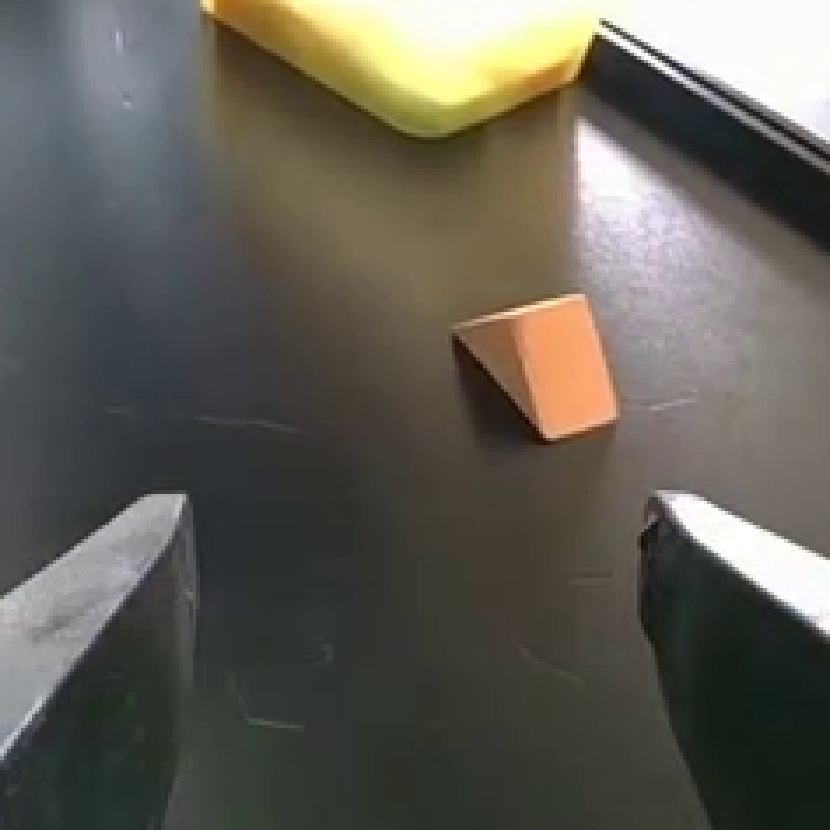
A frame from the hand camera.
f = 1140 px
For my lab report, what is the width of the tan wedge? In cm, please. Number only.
3.5
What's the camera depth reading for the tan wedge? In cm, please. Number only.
35.5
